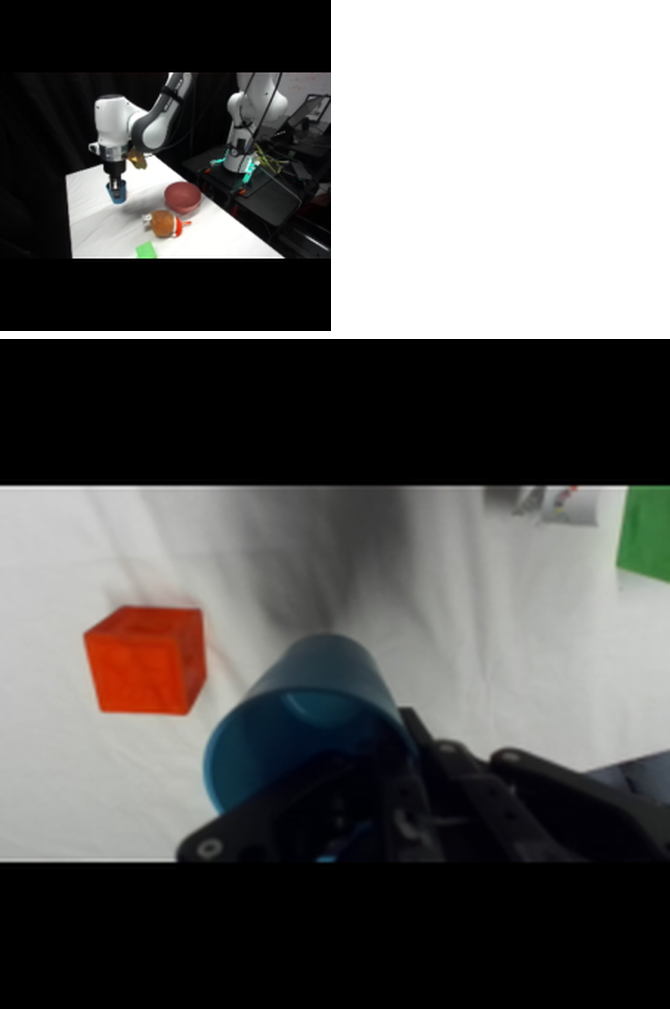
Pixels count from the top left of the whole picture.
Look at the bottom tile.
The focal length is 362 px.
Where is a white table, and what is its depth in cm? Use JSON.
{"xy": [449, 609], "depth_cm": 26.7}
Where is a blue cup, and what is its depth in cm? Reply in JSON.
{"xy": [300, 732], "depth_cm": 18.9}
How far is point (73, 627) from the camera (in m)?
0.261
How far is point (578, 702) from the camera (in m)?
0.308
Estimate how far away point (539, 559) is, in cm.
25.4
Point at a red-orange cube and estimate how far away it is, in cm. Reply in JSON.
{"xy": [144, 660], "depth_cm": 22.2}
